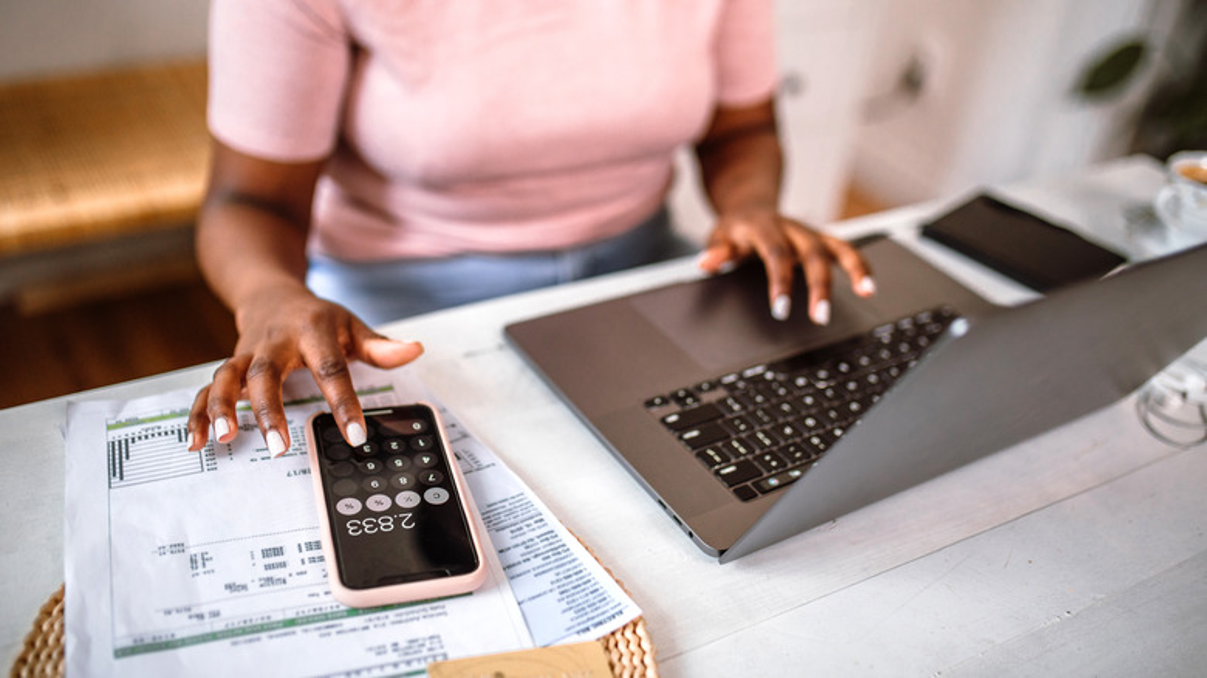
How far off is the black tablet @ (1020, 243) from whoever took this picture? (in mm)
It's 1114 millimetres away.
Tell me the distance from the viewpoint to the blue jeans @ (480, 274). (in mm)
About 1157 millimetres from the camera.
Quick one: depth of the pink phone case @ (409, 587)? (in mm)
Somewhere near 721 millimetres.
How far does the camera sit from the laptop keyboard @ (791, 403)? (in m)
0.879 metres from the camera.
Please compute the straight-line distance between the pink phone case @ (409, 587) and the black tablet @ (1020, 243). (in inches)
25.1 inches or so.
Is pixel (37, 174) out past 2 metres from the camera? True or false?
false
